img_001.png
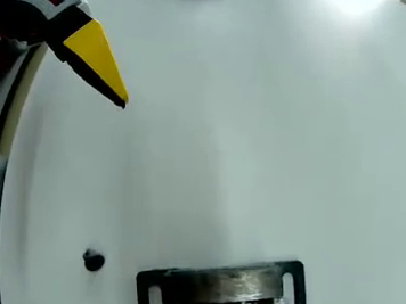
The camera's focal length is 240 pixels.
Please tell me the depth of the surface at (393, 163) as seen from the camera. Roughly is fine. It's about 21 cm away.
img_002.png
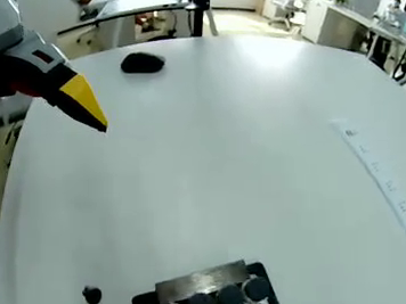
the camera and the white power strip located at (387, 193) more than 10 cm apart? yes
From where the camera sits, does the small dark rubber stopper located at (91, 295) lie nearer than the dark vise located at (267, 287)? no
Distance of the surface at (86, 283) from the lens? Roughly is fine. That's 20 cm.
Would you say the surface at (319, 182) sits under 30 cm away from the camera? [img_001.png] yes
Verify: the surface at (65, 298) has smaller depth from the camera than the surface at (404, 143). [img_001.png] yes
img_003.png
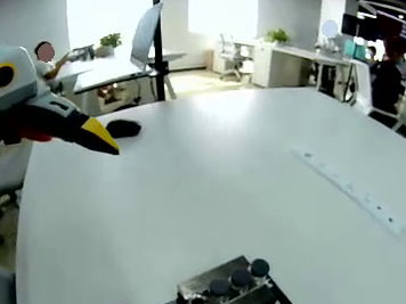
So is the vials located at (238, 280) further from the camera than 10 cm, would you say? yes
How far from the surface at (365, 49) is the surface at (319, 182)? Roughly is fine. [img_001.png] About 27 cm, straight-line.
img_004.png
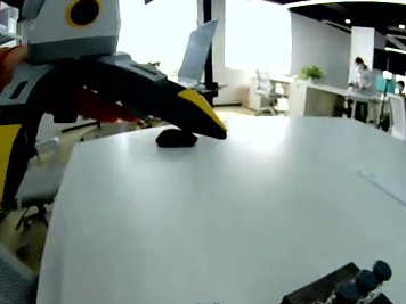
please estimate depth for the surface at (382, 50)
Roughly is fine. Maybe 275 cm.
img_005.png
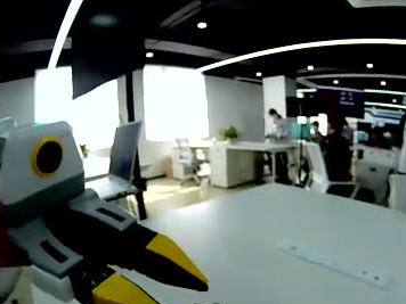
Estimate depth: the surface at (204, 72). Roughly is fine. The depth is 577 cm.
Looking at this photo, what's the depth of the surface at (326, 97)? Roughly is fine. Maybe 270 cm.
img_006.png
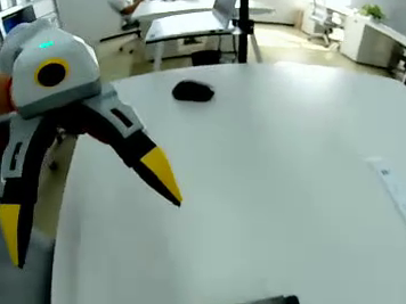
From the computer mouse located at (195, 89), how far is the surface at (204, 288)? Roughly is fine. 42 cm
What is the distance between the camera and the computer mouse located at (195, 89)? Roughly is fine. I'd estimate 54 cm.
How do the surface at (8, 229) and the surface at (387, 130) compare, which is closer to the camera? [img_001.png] The surface at (8, 229).
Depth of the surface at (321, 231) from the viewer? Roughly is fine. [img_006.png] 30 cm from the camera.
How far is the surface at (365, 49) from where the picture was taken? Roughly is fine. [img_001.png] Looks like 30 cm.
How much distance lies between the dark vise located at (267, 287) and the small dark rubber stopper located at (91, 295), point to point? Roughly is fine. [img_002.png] It comes to 16 cm.
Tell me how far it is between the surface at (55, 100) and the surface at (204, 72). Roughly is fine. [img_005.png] The distance is about 346 cm.
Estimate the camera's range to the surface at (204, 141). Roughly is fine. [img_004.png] It's about 58 cm away.
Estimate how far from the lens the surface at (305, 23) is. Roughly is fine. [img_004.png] I'd estimate 484 cm.
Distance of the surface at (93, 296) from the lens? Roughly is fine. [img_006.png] Its depth is about 24 cm.
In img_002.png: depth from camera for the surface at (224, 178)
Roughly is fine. About 30 cm.
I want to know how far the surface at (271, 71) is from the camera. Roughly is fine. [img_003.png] About 381 cm from the camera.
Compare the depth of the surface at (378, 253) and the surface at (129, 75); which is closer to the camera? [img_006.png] the surface at (378, 253)
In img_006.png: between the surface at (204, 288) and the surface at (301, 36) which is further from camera The surface at (301, 36) is further away.
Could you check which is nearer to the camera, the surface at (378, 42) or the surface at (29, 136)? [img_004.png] That would be the surface at (29, 136).
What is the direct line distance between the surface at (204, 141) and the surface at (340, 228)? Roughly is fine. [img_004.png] Around 38 cm, point to point.
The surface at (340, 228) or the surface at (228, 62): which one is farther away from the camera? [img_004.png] The surface at (228, 62), I'd say.
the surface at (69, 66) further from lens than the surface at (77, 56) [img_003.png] no
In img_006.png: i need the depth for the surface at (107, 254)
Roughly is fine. Somewhere near 28 cm.
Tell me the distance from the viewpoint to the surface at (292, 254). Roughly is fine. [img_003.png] Its depth is about 28 cm.
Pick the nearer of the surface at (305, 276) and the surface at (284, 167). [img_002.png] The surface at (305, 276) is closer.
